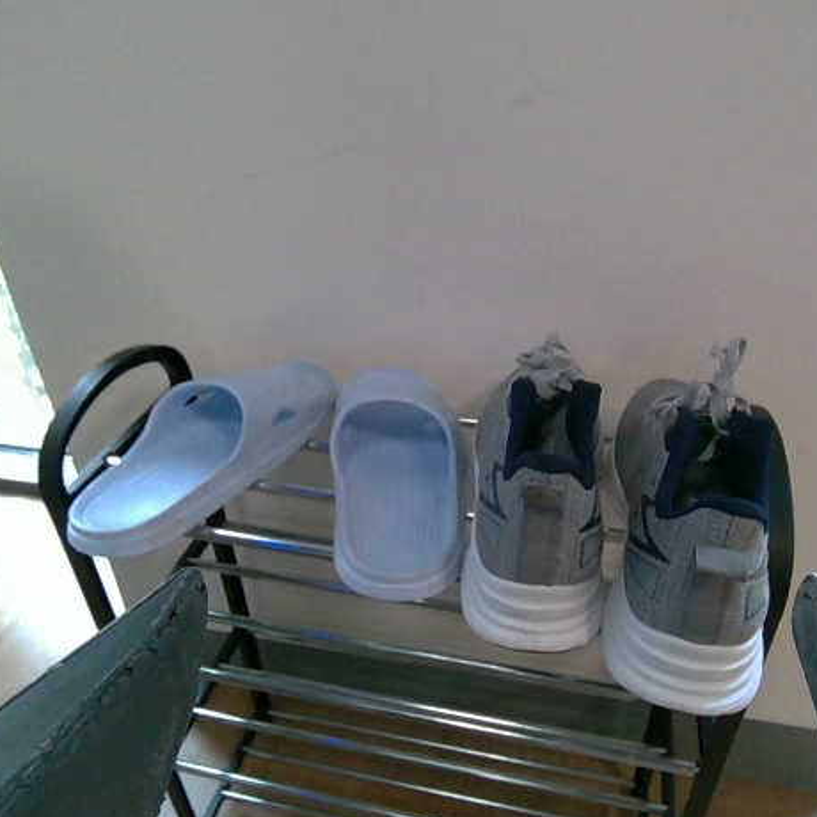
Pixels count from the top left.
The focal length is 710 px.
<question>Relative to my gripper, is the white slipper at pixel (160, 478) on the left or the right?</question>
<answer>Confirmed: left.</answer>
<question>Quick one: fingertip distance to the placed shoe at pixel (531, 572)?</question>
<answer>My estimate: 11.2 in.</answer>
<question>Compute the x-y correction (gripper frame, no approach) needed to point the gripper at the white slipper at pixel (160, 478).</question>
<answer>Move the gripper 7.5 in left and 7.2 in down.</answer>
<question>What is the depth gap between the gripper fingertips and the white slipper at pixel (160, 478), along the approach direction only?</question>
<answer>Still 11.9 in.</answer>
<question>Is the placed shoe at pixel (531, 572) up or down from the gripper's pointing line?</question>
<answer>In the gripper's frame, the vertical direction toward the placed shoe at pixel (531, 572) is down.</answer>
